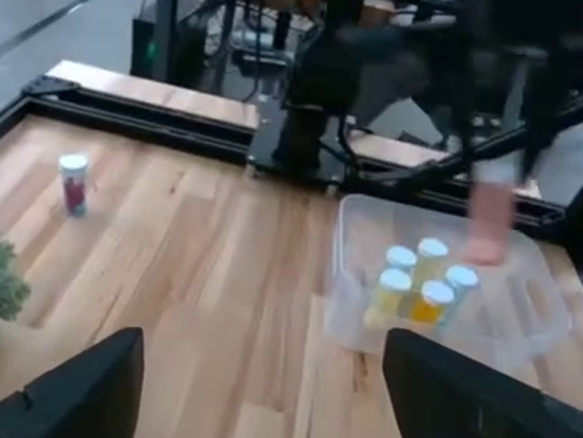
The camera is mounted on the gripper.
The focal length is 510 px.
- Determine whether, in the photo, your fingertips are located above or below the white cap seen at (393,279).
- Below.
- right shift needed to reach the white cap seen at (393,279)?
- Yes.
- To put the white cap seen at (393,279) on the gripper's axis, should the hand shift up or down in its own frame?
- Down.
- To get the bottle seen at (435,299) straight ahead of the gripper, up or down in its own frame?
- Down.
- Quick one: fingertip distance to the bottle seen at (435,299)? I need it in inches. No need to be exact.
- 14 inches.
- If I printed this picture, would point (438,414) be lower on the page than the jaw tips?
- Yes.
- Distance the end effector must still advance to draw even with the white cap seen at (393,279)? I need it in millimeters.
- 313 millimeters.
